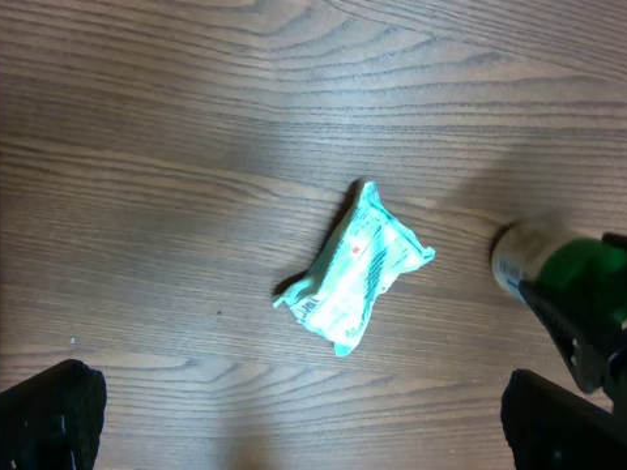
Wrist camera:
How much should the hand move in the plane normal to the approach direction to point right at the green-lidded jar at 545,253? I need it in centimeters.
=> right: 17.2 cm and down: 7.0 cm
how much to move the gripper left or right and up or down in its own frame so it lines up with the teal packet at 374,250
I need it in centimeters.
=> right: 5.4 cm and down: 7.4 cm
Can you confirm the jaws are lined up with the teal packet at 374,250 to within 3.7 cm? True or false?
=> false
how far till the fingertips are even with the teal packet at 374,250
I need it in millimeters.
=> about 206 mm
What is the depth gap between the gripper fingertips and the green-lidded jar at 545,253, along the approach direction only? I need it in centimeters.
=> about 19.2 cm
